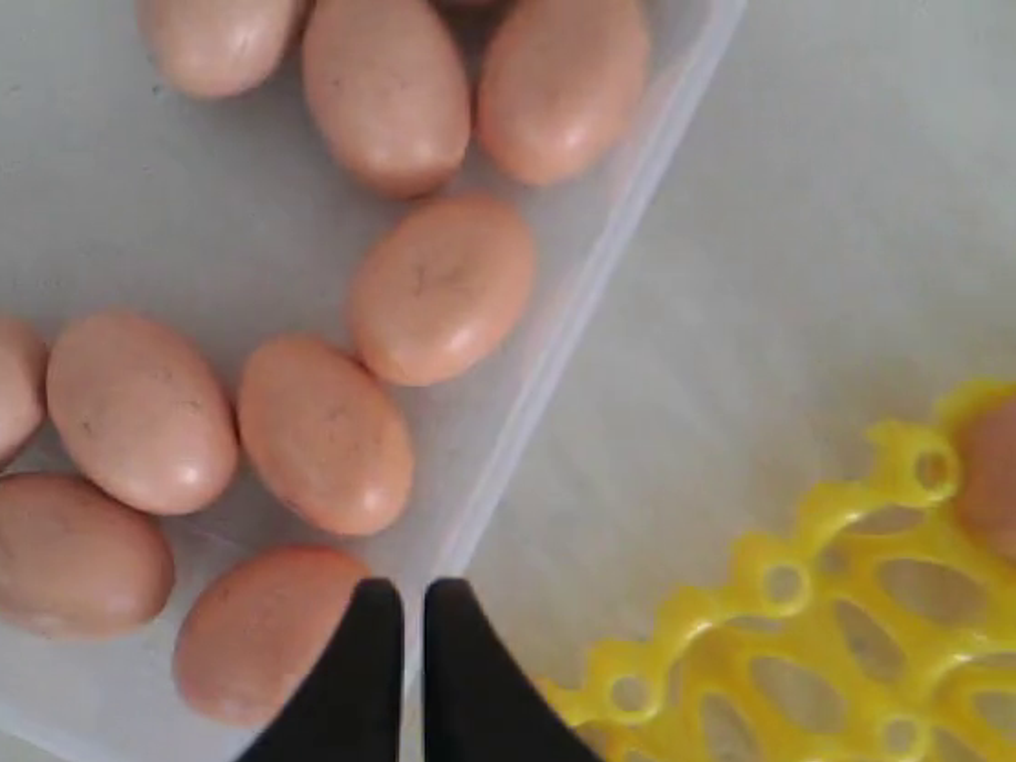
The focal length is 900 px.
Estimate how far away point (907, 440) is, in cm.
25.6
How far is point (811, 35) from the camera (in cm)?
27.8
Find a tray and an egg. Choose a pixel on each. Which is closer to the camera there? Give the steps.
Tray: pixel (724, 632), depth: about 27.8 cm
Egg: pixel (268, 632), depth: about 22.9 cm
Compare the depths: 22.9 < 27.8
Answer: egg
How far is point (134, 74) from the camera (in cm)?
26.7
